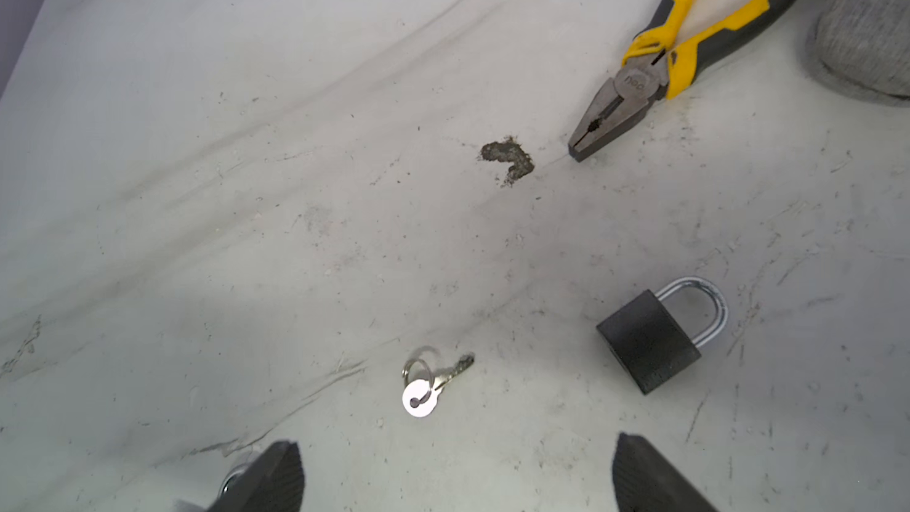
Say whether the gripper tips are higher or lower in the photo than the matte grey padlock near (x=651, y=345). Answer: In the photo, the gripper tips appear lower than the matte grey padlock near (x=651, y=345).
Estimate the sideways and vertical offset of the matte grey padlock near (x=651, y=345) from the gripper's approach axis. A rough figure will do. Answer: Move the gripper 85mm right and 34mm down.
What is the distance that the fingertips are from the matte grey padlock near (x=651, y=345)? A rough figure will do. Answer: I estimate 115mm.
